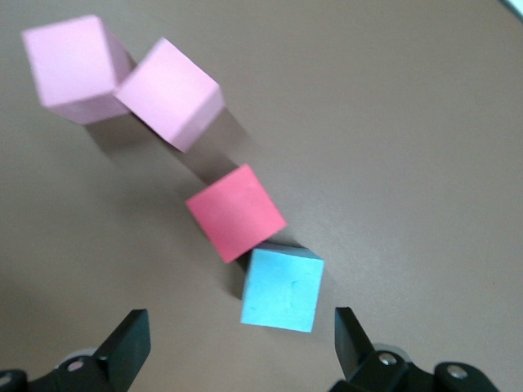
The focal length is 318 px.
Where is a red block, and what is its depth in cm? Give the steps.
Position in the image: (235, 211)
Edge pixels: (215, 182), (257, 244)
Apparent size = √((257 - 215)² + (244 - 182)²) = 75 px
Actual size ≈ 6.1 cm
Depth = focal length · actual size / apparent size = 318 · 6.1 / 75 = 25.9 cm
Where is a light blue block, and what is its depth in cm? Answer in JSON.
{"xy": [283, 290], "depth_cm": 25.7}
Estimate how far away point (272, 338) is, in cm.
31.4
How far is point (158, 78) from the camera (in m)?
0.256
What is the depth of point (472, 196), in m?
0.328
